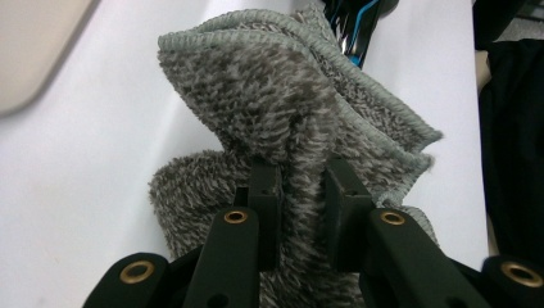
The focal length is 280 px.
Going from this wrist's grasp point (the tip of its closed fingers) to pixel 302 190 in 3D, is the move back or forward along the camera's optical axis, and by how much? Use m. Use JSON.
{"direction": "back", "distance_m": 0.024}

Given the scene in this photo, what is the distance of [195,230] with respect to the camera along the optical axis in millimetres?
119

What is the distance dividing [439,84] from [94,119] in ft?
0.826

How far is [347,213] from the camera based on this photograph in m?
0.075

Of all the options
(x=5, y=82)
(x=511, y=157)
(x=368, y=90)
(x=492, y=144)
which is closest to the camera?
(x=368, y=90)

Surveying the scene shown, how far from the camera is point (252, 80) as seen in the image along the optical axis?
0.086 meters

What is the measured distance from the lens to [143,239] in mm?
170

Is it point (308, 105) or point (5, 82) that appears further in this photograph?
point (5, 82)

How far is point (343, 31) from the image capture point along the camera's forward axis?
150mm

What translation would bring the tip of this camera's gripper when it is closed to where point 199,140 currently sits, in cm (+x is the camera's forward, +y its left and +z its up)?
(7.7, 5.9, 1.7)

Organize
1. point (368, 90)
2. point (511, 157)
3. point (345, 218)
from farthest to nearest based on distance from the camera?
point (511, 157) → point (368, 90) → point (345, 218)

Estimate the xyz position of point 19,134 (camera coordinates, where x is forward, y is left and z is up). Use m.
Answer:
(0.191, 0.174, 0.014)

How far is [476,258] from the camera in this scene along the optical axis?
0.553 ft

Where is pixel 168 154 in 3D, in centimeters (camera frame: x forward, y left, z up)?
(18.7, 7.0, 0.0)

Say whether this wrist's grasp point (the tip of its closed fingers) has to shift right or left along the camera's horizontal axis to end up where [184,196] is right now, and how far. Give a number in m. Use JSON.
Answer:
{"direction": "left", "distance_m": 0.047}

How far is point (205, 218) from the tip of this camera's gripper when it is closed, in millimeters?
43

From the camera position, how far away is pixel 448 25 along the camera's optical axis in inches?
8.79

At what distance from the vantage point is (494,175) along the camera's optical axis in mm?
259

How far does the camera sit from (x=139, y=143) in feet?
0.623

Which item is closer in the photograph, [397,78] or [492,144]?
[397,78]

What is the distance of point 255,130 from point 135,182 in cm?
12.6

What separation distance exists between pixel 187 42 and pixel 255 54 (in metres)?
0.022

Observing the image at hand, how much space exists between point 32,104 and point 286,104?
0.685 ft

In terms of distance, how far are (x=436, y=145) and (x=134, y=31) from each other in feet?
0.794

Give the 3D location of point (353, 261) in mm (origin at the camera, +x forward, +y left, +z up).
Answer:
(78, -23, -30)

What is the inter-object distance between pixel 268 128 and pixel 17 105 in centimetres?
19.4

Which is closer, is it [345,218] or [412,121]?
[345,218]
